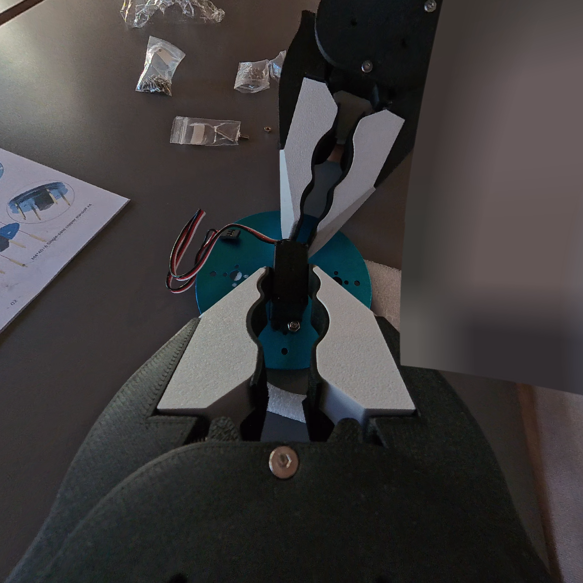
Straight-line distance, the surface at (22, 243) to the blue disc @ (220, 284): 153 mm.
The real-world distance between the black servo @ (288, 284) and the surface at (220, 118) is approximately 231 mm.
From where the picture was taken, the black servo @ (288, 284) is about 134 mm away.
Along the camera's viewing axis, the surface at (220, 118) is 259 mm out.
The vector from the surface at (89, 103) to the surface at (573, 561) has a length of 501 mm.
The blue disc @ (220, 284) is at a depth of 163 mm.
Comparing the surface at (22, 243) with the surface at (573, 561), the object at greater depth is the surface at (22, 243).
